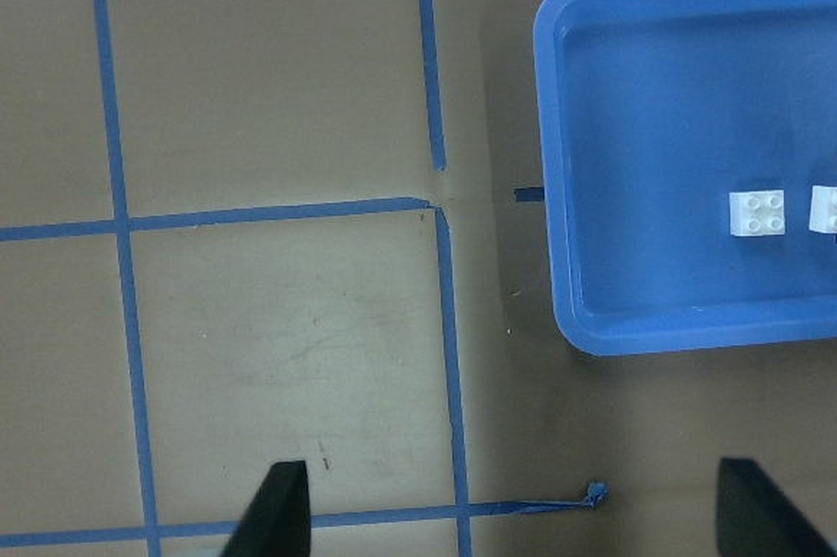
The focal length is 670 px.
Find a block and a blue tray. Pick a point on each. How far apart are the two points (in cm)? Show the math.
Block: at (757, 210), depth ≈ 48.1 cm
Blue tray: at (693, 87), depth ≈ 49.5 cm
Difference across the image ≈ 10.1 cm
Depth difference = 49.5 − 48.1 = 1.4 cm
Distance = √(difference across the image² + depth difference²) = √(10.1² + 1.4²) = 10.2 cm
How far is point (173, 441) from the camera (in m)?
0.514
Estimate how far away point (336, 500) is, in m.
0.516
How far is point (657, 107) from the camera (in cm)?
49.6
